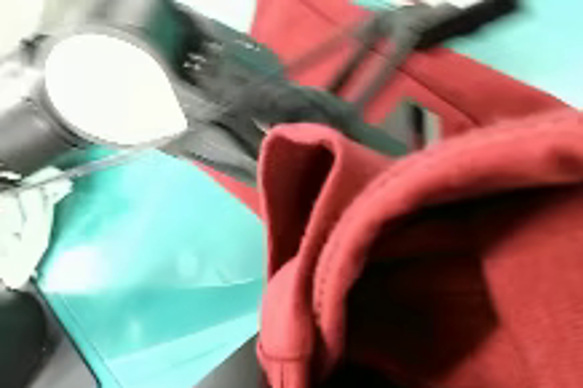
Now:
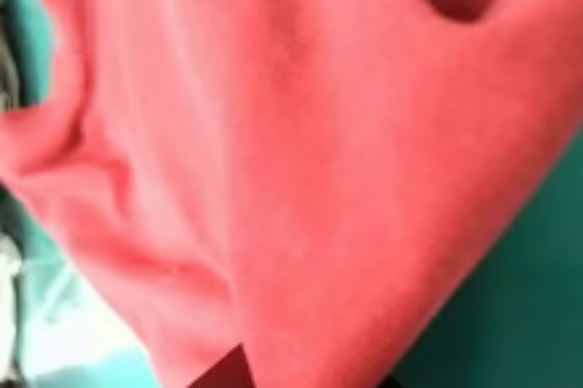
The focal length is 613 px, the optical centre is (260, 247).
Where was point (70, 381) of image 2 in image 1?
[106, 294]
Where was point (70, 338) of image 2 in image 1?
[116, 260]
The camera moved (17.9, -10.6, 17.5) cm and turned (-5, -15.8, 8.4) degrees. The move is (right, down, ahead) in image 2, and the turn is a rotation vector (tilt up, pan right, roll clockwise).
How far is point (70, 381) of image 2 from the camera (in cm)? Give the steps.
Same point in image 1: (106, 294)
Lens distortion: small
Without the rotation = (106, 294) rotated by (5, 15.8, -8.4) degrees = (282, 249)
Parallax in x = 282 - 70 = 212 px
Pixels from centre = 282 - 260 = 22 px
Depth = (focal length * move right - pixels from centre * move ahead) / parallax = (613 * 17.9 - 22 * 17.5) / 212 = (10972.7 - 385) / 212 = 10587.7 / 212 = 49.9 cm
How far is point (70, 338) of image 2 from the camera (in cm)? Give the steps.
Same point in image 1: (116, 260)
Lens distortion: small
Without the rotation = (116, 260) rotated by (5, 15.8, -8.4) degrees = (287, 215)
Parallax in x = 287 - 70 = 217 px
Pixels from centre = 287 - 260 = 27 px
Depth = (focal length * move right - pixels from centre * move ahead) / parallax = (613 * 17.9 - 27 * 17.5) / 217 = (10972.7 - 472.5) / 217 = 10500.2 / 217 = 48.4 cm
